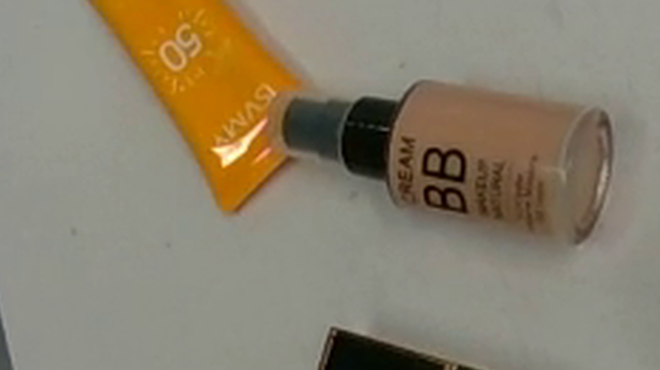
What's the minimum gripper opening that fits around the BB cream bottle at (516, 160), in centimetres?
~3.2 centimetres
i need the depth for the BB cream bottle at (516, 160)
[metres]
~0.282 metres
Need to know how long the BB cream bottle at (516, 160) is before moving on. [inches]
~3.9 inches
